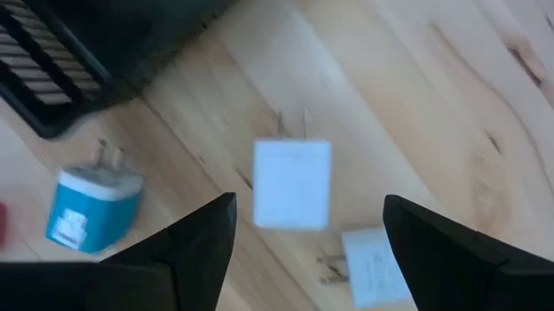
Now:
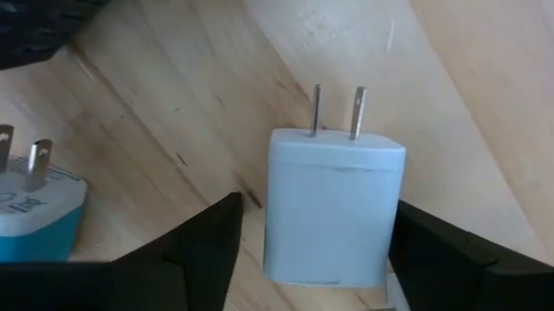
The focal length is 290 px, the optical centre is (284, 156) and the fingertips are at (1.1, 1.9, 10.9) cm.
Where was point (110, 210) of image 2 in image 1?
[156, 195]
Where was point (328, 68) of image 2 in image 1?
[290, 101]
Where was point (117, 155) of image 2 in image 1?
[162, 159]
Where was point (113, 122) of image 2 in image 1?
[161, 139]
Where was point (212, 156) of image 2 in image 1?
[221, 157]
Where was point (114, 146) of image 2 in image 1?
[160, 154]
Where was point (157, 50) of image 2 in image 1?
[189, 96]
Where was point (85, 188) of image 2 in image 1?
[142, 181]
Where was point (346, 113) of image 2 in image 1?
[301, 126]
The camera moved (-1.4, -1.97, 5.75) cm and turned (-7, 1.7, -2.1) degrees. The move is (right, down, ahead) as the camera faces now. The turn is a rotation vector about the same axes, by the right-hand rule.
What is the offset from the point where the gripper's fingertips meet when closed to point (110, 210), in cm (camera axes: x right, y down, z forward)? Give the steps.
Same point in image 1: (156, 195)
Lens distortion: small
With the camera's turn undone = (156, 195) rotated by (7, -1.7, 2.1) degrees = (146, 155)
Shift in y = 155 - 210 = -55 px
Pixels from centre = 155 - 156 = -1 px
Depth = (focal length · move down - pixels from centre · move ahead) / shift = (290 · (-1.97) - (-1) · 5.75) / (-55) = (-571.3 - (-5.75)) / (-55) = -565.55 / (-55) = 10.3 cm
Right of the camera = (x - centre x) · depth / focal length = (110 - 284) · 10.3 / 290 = -6.2 cm
Down from the camera = (y - centre y) · depth / focal length = (210 - 156) · 10.3 / 290 = 1.9 cm
From the fingertips = (right, down, depth) - fingertips = (-6.2, 1.9, 10.3) - (1.1, 1.9, 10.9) = (-7.3, 0.0, -0.6) cm
Between the fingers? no
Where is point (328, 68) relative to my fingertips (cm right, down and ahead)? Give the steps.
Same point in image 1: (290, 101)
Lens distortion: small
With the camera's turn undone = (290, 101) rotated by (7, -1.7, 2.1) degrees = (284, 63)
Shift in x = 284 - 328 = -44 px
Pixels from centre = 284 - 284 = 0 px
Depth = (focal length · move right - pixels from centre · move ahead) / shift = (290 · (-1.4) - 0 · 5.75) / (-44) = (-406 - 0) / (-44) = -406 / (-44) = 9.2 cm
Right of the camera = (x - centre x) · depth / focal length = (328 - 284) · 9.2 / 290 = 1.4 cm
Down from the camera = (y - centre y) · depth / focal length = (68 - 156) · 9.2 / 290 = -2.8 cm
From the fingertips = (right, down, depth) - fingertips = (1.4, -2.8, 9.2) - (1.1, 1.9, 10.9) = (0.3, -4.7, -1.7) cm
Between the fingers? no
